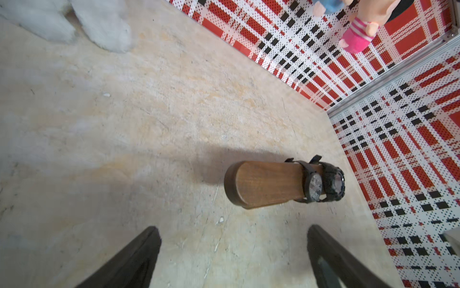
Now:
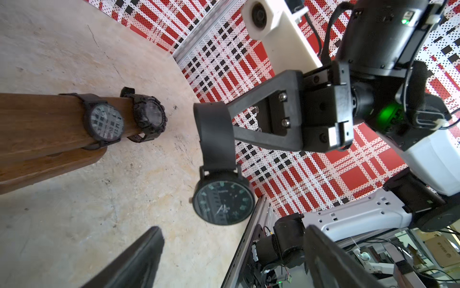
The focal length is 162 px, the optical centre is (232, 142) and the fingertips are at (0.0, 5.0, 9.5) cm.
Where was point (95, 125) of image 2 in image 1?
[310, 189]
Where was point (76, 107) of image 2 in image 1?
[301, 172]
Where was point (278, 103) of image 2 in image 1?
out of view
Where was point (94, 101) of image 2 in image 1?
[312, 171]
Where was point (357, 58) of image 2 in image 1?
out of view
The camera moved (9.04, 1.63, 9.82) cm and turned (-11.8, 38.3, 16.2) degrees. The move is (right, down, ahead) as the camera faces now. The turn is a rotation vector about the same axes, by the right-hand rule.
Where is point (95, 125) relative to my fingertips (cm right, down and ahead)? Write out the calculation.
Same point in image 1: (310, 189)
Lens distortion: small
Corrected for the turn = (310, 189) rotated by (11.8, -38.3, -16.2) degrees = (201, 145)
Disparity in x = 201 - 95 = 106 px
Pixels from centre = 201 - 232 = -31 px
Depth = (focal length × move right - pixels from centre × move ahead) / disparity = (162 × 9.04 - (-31) × 9.82) / 106 = (1464.48 - (-304.42)) / 106 = 1768.9 / 106 = 16.7 cm
Right of the camera = (x - centre x) × depth / focal length = (95 - 232) × 16.7 / 162 = -14.1 cm
Down from the camera = (y - centre y) × depth / focal length = (125 - 142) × 16.7 / 162 = -1.8 cm
Offset = (right, down, depth) - fingertips = (-14.1, -1.8, 16.7) - (0.0, 5.0, 9.5) = (-14.1, -6.8, 7.2) cm
Between the fingers? no
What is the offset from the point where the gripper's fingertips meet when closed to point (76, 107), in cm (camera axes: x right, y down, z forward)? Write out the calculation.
Same point in image 1: (301, 172)
Lens distortion: small
Corrected for the turn = (301, 172) rotated by (11.8, -38.3, -16.2) degrees = (189, 133)
Disparity in x = 189 - 76 = 113 px
Pixels from centre = 189 - 232 = -43 px
Depth = (focal length × move right - pixels from centre × move ahead) / disparity = (162 × 9.04 - (-43) × 9.82) / 113 = (1464.48 - (-422.26)) / 113 = 1886.74 / 113 = 16.7 cm
Right of the camera ≈ -16.2 cm
Down from the camera ≈ -3.3 cm
Offset = (right, down, depth) - fingertips = (-16.2, -3.3, 16.7) - (0.0, 5.0, 9.5) = (-16.2, -8.3, 7.2) cm
Between the fingers? no
